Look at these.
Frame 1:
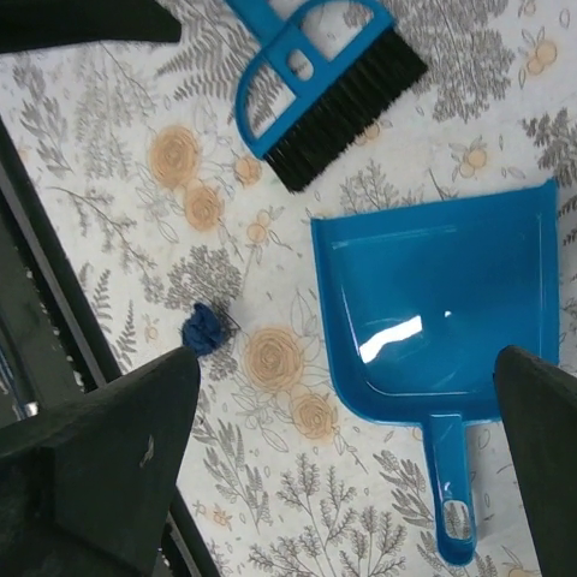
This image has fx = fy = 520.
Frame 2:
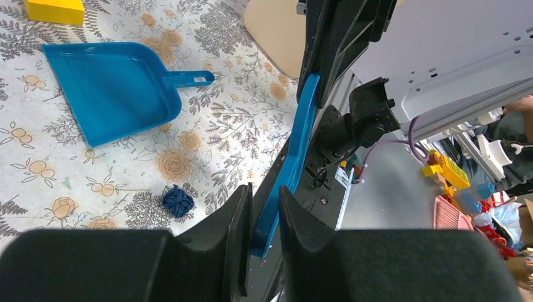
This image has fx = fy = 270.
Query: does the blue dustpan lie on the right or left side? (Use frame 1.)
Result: right
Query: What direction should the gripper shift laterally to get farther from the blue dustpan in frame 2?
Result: right
